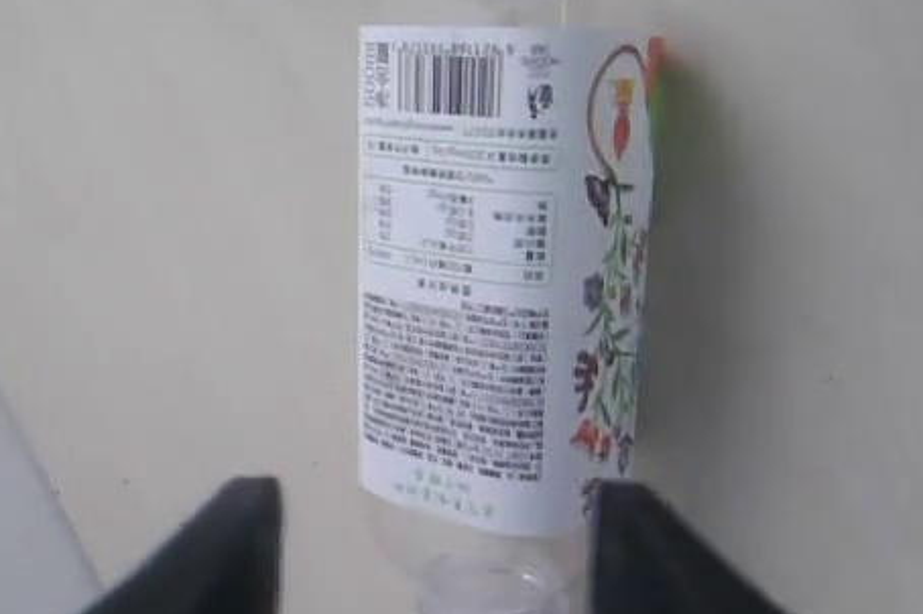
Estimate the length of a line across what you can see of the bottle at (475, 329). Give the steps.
True size ~ 6.8 cm
Edge pixels: (355, 328), (640, 331)
Apparent size = sqrt((640 - 355)**2 + (331 - 328)**2) = 285 px
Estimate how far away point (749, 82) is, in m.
0.236
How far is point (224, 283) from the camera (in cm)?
33.6
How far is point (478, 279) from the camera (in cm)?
21.3
